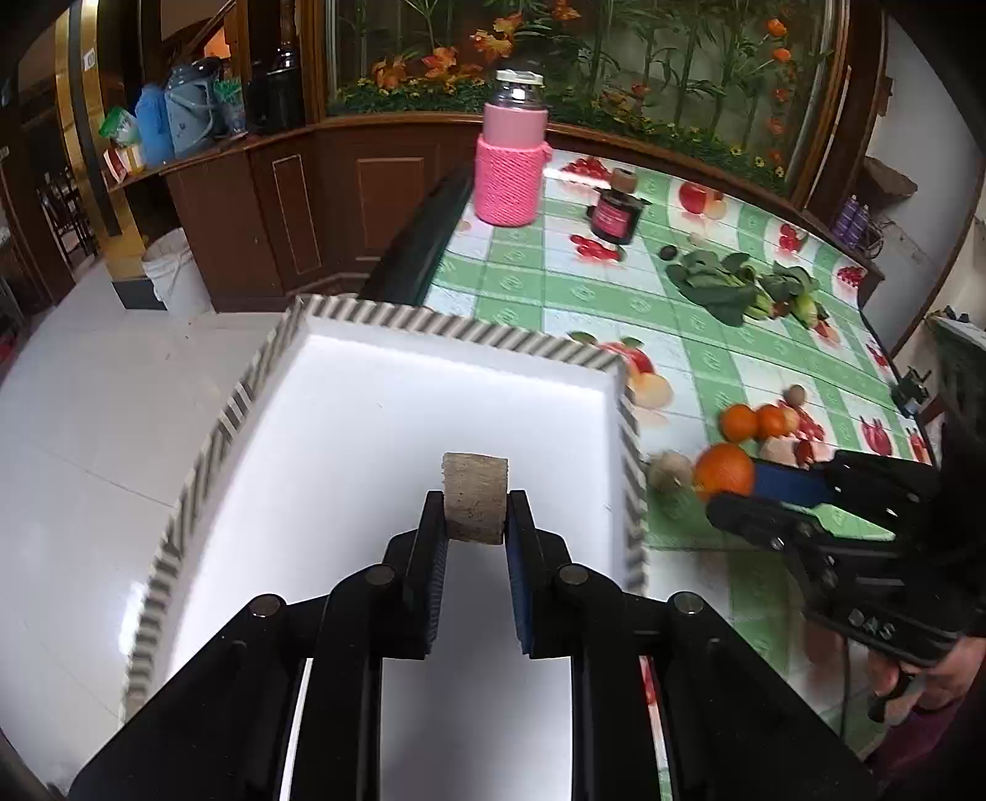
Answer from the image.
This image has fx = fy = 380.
I'd like to know the width of the pale crumbly block at pixel [474, 479]. Measure in centimetres. Leave out the unit.
1.8
Estimate depth: the pale crumbly block at pixel [474, 479]. Measure in centimetres. Leave out the unit.
11.0
